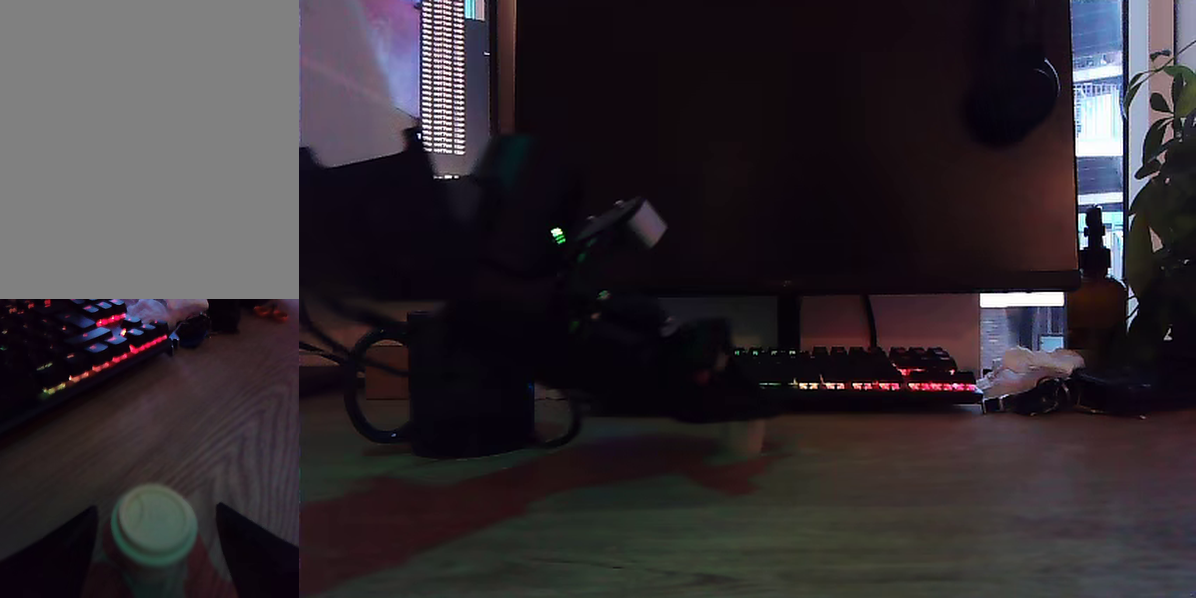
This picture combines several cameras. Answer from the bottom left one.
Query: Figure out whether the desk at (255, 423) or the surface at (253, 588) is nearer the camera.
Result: The surface at (253, 588)
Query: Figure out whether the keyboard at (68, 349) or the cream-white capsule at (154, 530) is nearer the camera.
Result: The cream-white capsule
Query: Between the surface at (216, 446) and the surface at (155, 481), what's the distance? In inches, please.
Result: 2 in
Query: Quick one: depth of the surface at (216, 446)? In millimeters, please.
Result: 209 mm
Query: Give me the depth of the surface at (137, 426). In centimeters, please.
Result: 22 cm
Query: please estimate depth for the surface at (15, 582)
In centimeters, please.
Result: 7 cm
